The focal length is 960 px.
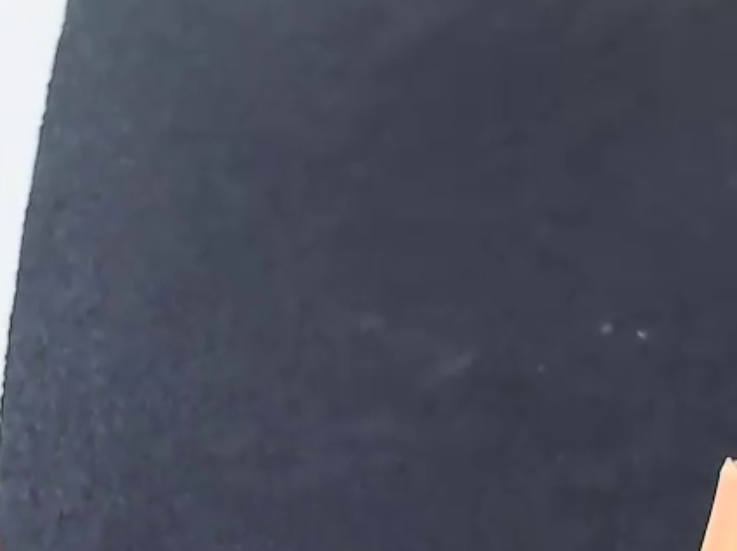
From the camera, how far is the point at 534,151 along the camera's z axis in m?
0.484

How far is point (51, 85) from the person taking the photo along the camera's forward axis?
1.872 ft

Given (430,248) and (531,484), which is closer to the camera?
(531,484)

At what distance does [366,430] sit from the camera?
0.408 metres

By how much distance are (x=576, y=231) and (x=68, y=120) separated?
30.6 centimetres

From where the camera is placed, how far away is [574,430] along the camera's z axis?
1.296ft

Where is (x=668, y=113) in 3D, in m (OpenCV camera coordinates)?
(0.162, -0.089, 0.489)

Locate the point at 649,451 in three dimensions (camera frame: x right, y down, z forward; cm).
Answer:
(11.9, 7.3, 38.5)

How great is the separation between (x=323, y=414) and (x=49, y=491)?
132 mm

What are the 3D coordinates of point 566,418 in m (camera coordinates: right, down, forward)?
(0.085, 0.060, 0.399)

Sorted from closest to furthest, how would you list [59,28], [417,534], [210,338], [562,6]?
[417,534] → [210,338] → [562,6] → [59,28]

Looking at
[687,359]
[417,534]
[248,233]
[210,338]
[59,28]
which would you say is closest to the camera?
[417,534]

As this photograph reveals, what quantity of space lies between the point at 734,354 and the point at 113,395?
28.7cm

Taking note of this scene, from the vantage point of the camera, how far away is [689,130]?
1.579ft

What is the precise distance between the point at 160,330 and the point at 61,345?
0.053 metres

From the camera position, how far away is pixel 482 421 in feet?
1.322

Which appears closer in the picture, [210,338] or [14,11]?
[210,338]

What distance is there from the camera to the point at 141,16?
1.957 ft

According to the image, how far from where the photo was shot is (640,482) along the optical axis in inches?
14.85

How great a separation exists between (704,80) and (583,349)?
192 mm

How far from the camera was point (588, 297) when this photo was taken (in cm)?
43.1

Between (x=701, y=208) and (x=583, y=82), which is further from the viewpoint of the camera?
(x=583, y=82)

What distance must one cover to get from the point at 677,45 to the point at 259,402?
31.5 centimetres
